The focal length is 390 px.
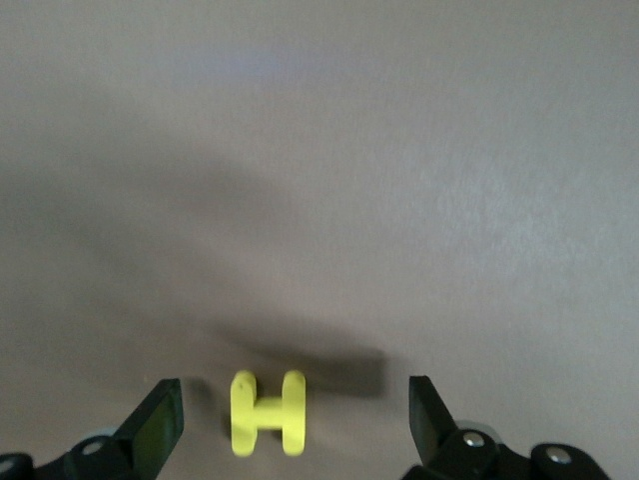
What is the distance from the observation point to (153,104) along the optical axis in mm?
148

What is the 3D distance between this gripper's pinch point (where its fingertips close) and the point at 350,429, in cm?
3.1

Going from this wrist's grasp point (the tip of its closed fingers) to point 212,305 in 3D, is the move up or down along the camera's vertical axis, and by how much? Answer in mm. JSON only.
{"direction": "up", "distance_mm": 34}

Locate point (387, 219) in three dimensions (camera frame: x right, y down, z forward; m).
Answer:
(0.027, -0.009, 0.156)

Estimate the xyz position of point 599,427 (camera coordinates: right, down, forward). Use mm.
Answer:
(123, 83, 170)

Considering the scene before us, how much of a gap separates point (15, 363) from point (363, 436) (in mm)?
147

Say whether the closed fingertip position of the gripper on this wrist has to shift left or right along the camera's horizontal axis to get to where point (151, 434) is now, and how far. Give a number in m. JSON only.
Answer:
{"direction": "left", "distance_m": 0.043}

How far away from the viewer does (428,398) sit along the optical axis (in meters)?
0.129

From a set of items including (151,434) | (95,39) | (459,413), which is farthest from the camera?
(459,413)

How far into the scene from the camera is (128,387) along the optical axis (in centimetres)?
15.9

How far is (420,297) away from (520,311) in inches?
1.72

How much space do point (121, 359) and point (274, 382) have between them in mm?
63

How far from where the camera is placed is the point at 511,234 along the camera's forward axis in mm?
159

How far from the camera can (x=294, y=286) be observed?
15.7cm

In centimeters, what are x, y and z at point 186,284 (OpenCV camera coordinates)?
(-5.5, 1.7, 15.5)

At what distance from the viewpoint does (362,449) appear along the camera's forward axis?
0.166 m

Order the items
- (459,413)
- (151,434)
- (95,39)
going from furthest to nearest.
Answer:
(459,413) > (95,39) > (151,434)

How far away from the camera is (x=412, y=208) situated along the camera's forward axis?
0.156 m

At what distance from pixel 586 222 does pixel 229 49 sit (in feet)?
0.526

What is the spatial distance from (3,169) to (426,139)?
16.5cm

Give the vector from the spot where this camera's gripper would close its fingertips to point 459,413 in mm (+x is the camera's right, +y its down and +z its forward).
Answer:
(71, 15, 2)

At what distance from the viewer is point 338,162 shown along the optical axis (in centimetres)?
15.3

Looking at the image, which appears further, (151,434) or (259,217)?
(259,217)

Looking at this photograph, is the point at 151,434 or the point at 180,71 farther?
the point at 180,71

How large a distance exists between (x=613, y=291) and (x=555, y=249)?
0.107 feet

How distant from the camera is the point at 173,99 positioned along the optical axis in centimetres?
14.8
